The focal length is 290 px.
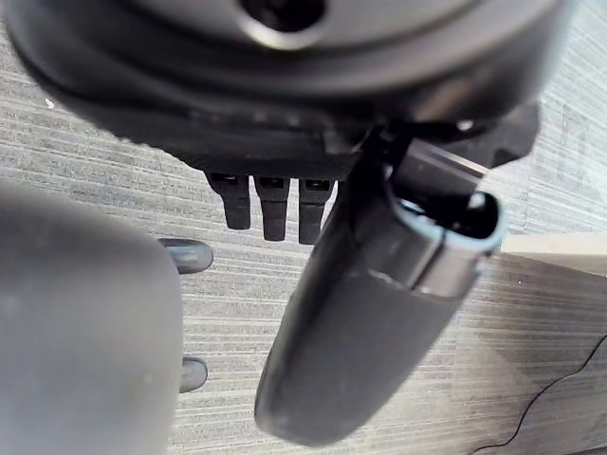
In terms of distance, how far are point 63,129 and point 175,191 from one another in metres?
0.22

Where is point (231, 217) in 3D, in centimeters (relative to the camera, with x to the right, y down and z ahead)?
(-4.7, -1.1, 16.0)

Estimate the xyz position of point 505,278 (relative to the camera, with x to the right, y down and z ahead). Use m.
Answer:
(0.615, 0.131, 0.937)

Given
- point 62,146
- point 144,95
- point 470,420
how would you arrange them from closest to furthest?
1. point 144,95
2. point 62,146
3. point 470,420

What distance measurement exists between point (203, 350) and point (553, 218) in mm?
1181

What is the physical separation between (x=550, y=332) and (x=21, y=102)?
1.57 m

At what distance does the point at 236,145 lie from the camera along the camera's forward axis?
0.06m

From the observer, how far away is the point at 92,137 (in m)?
0.55

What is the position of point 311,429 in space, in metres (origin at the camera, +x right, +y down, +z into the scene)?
(-0.001, 0.059, 0.088)

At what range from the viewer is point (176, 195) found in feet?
1.95

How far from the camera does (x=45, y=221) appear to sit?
6.42 inches

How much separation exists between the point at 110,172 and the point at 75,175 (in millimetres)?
57

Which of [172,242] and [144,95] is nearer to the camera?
[144,95]

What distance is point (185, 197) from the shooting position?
60.0 cm

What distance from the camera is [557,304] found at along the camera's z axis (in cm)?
103.2

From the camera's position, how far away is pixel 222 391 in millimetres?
625

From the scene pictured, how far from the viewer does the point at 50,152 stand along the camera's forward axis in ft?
1.73

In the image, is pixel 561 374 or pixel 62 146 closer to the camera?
pixel 62 146

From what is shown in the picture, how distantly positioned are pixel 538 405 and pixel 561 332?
27.3 centimetres

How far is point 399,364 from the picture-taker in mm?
69

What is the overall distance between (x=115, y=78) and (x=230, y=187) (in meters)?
0.08

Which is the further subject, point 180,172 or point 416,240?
point 180,172

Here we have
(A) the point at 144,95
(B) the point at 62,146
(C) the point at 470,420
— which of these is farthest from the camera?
(C) the point at 470,420
